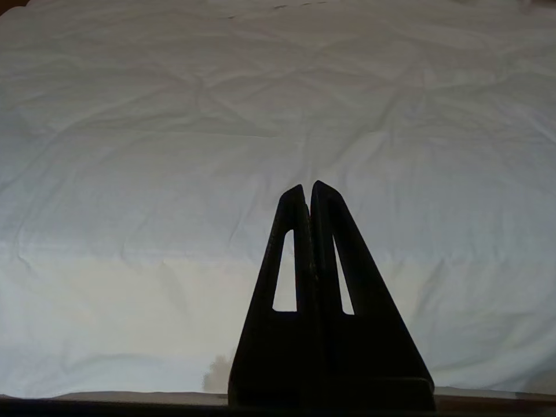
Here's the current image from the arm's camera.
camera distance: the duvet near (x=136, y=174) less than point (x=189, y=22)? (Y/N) Y
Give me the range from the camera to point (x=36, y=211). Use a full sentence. The distance from the camera to point (x=36, y=211) is 380 millimetres.
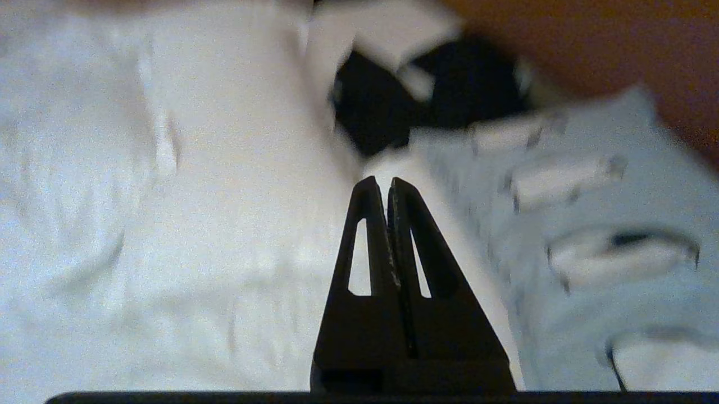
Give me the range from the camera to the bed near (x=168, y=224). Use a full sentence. The distance from the camera to the bed near (x=168, y=224) is 548 millimetres.
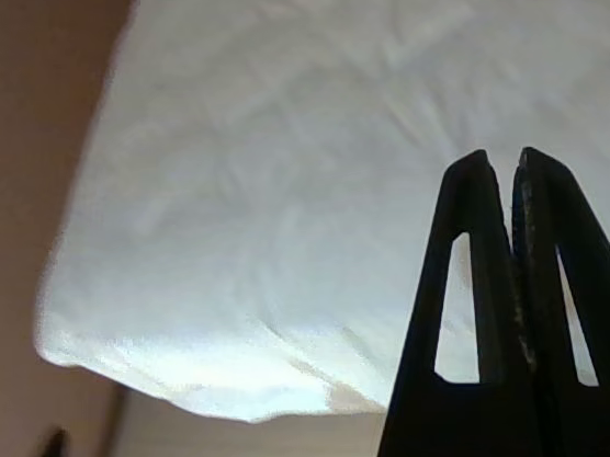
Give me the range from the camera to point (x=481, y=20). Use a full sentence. The distance from the camera to point (x=481, y=20) is 661 millimetres.
